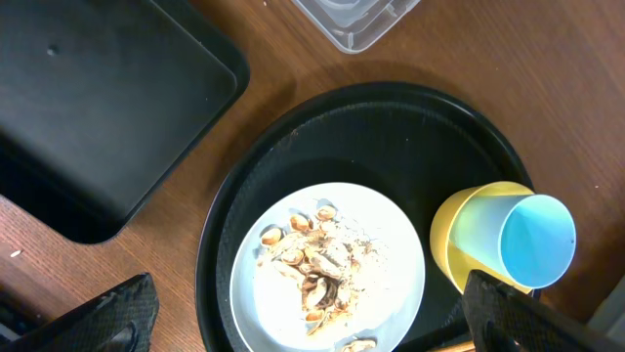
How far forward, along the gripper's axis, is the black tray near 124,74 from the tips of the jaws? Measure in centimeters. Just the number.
19.9
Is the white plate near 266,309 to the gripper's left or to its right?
left
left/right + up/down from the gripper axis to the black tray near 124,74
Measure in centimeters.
left 15.6 and up 3.3
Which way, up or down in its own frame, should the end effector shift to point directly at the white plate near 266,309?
down
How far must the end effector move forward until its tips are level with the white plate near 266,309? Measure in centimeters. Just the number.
14.1
